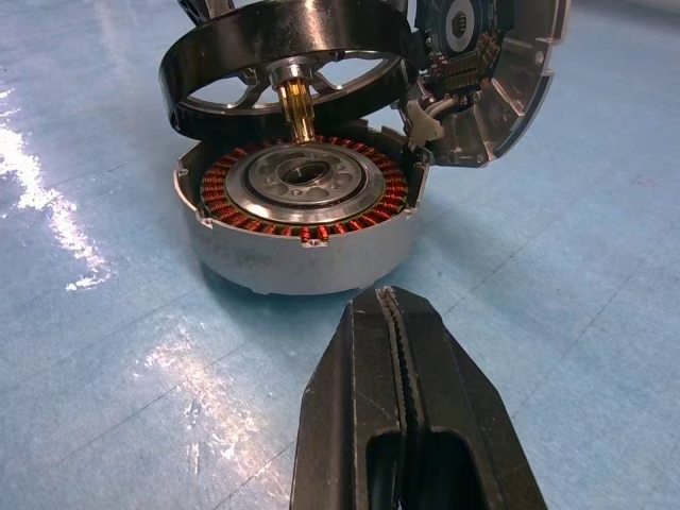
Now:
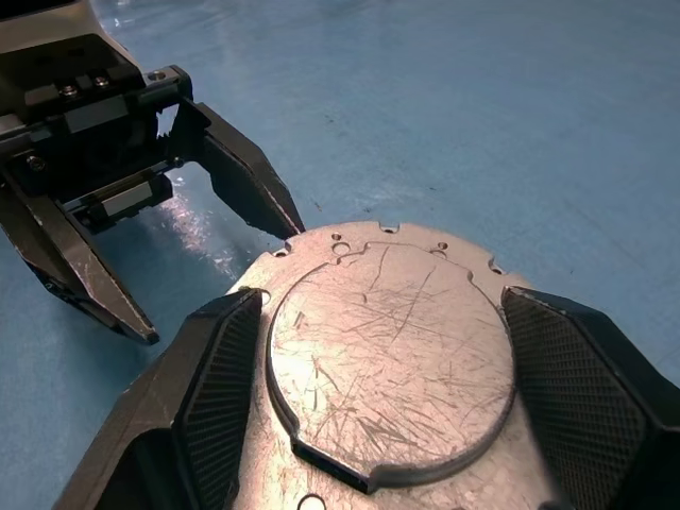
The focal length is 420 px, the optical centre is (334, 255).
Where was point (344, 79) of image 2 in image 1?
hidden
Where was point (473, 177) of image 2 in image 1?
hidden
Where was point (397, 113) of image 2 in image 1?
hidden
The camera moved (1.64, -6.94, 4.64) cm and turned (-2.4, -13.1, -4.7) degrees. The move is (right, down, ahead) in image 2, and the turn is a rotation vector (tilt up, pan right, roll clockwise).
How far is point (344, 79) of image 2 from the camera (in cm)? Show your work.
In image 1: hidden, so can't triangulate
Depth by eye ≈ 34.4 cm
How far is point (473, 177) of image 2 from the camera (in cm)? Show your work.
In image 1: hidden, so can't triangulate
Depth by eye ≈ 23.1 cm
